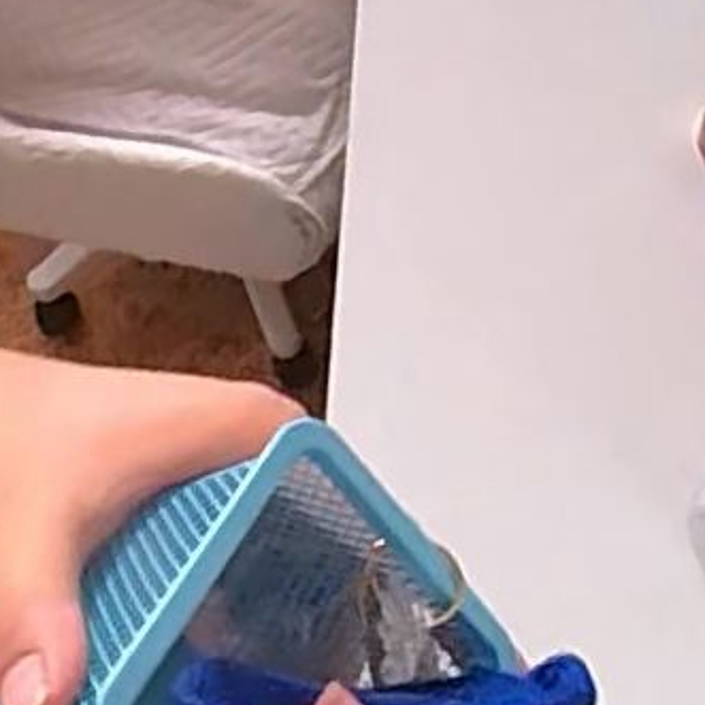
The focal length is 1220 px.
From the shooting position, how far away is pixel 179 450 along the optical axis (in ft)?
0.856

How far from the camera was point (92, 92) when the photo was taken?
110.0 cm

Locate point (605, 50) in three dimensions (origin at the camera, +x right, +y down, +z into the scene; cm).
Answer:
(15.6, -18.6, 73.5)

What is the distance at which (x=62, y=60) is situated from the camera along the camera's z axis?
1.103m

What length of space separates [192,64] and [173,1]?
0.066 metres

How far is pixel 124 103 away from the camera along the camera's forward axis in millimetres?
1093

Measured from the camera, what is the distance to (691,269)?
2.263ft

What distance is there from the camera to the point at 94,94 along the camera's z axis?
109.8 centimetres

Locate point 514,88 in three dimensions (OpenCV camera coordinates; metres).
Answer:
(0.100, -0.163, 0.739)

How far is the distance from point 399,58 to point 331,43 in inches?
14.64

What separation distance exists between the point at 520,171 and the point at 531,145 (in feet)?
0.062

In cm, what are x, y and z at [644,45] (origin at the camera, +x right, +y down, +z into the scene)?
(18.0, -18.9, 73.3)

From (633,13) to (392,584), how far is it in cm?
57.0

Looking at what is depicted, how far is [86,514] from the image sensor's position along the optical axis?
0.251 metres

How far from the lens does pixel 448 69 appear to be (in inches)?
29.13

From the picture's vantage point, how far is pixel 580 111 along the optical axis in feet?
2.391

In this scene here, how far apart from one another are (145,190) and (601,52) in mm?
386

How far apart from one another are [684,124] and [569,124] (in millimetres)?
68
